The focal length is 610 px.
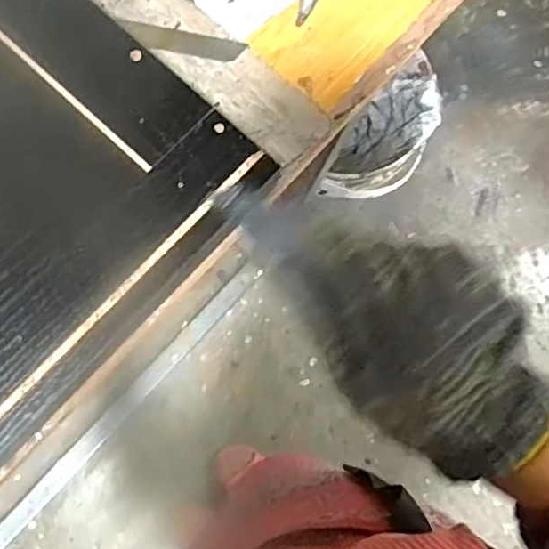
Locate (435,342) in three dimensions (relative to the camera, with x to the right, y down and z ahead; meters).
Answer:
(0.064, 0.026, 0.259)

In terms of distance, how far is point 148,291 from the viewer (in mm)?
317

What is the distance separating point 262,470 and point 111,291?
0.913 metres

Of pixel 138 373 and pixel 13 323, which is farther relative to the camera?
pixel 138 373

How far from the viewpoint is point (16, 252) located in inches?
12.49

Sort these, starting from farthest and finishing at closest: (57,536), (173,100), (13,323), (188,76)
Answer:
1. (57,536)
2. (188,76)
3. (173,100)
4. (13,323)

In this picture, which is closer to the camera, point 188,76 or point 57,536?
point 188,76

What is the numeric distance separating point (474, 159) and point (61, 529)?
1.090 m

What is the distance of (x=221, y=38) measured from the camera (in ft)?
1.361

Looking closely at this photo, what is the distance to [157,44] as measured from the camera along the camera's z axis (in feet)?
1.330

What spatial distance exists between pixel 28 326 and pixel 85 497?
958 millimetres

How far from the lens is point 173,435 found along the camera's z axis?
46.19 inches

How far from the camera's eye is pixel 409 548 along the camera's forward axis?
271 mm

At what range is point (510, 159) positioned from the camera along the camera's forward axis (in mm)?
1335

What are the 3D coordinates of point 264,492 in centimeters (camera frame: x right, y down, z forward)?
(-2.5, 39.5, 115.6)

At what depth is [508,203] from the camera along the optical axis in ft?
4.286

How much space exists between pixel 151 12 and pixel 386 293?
0.896 feet

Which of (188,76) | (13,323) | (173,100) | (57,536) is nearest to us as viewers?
(13,323)

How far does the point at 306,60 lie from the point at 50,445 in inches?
37.66

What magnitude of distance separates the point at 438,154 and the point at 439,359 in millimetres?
1135

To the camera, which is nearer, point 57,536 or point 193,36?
point 193,36

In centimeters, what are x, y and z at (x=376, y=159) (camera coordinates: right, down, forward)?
(17.3, -20.4, 108.5)

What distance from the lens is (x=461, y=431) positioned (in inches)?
10.62
